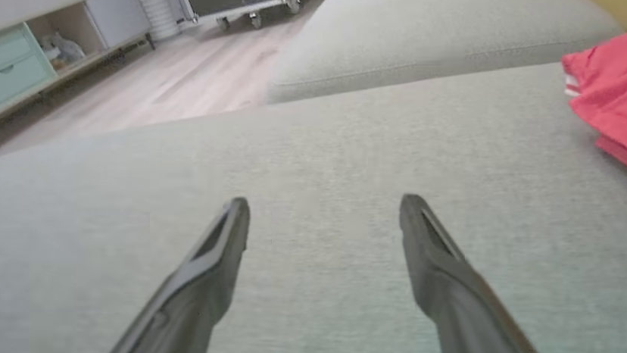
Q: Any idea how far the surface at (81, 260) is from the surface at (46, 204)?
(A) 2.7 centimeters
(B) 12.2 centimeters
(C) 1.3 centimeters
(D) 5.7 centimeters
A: B
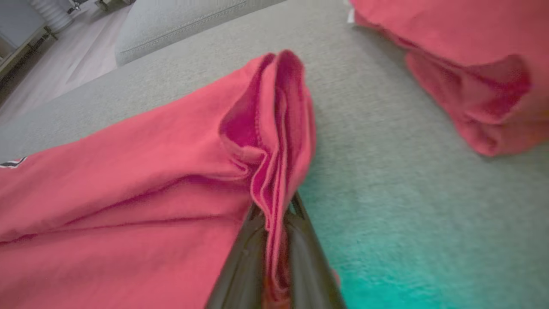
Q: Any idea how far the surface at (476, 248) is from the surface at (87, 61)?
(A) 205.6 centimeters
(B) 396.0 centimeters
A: A
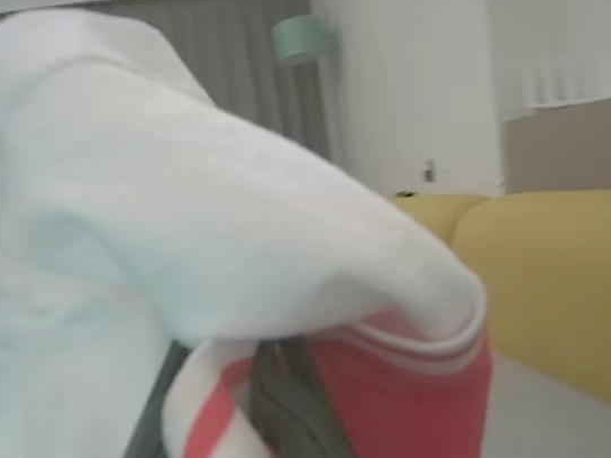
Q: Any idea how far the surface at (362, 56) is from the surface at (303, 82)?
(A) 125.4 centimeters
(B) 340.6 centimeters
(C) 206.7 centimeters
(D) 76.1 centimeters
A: D
